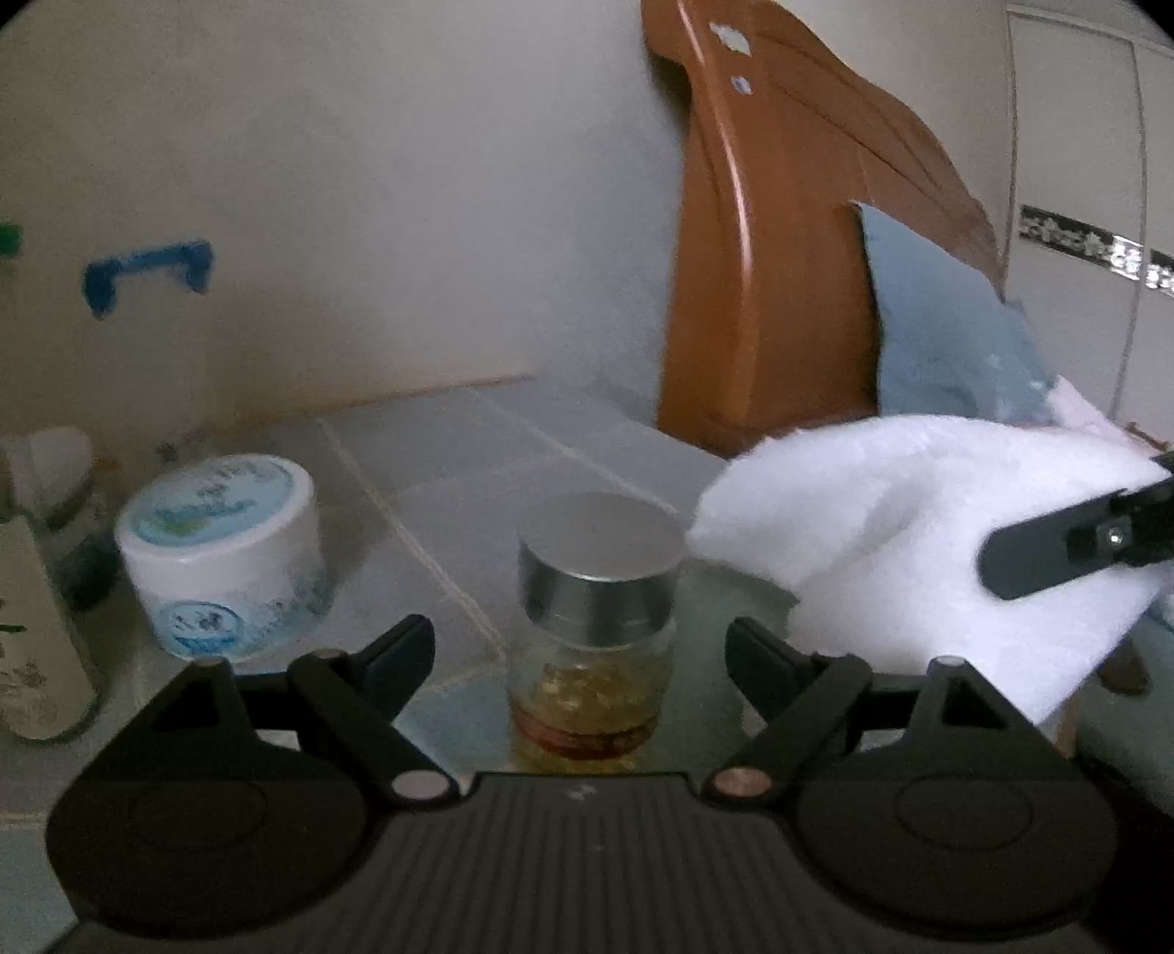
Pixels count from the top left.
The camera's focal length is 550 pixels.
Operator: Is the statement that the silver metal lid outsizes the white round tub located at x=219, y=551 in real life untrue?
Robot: Yes.
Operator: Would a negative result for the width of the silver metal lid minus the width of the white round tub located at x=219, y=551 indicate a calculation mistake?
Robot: No.
